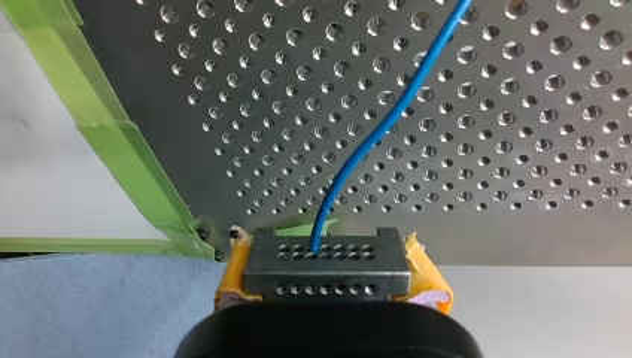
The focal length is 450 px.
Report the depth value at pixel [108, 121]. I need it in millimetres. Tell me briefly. 285 mm.
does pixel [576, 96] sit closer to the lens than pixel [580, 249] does yes
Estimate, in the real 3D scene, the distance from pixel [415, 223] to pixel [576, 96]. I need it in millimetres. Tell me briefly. 128 mm or so.
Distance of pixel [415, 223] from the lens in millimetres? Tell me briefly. Close to 312 mm.
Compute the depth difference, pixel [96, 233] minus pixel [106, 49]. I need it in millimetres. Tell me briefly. About 155 mm further away.
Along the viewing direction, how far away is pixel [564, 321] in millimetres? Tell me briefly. Maybe 405 mm.
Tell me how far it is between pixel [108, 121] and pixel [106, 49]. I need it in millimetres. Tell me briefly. They're about 55 mm apart.
